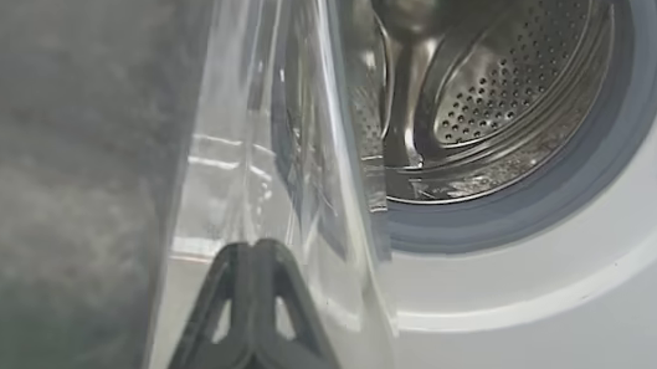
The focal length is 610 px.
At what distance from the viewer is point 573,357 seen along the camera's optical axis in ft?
2.019

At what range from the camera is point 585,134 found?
0.562 meters

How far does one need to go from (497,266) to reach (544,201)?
0.252ft

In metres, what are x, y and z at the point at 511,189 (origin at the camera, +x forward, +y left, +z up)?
(0.588, -0.170, -0.006)

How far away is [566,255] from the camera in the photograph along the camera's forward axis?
0.584 metres

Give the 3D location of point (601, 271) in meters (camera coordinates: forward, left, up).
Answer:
(0.584, -0.254, -0.082)

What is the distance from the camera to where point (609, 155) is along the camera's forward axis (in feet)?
1.781

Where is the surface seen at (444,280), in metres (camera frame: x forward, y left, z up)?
(0.605, -0.112, -0.095)

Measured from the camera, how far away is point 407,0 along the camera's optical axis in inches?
33.80

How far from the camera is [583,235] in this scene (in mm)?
574

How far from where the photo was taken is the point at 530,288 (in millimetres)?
601

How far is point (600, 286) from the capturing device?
58.0 cm

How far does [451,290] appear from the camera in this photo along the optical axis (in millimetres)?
608
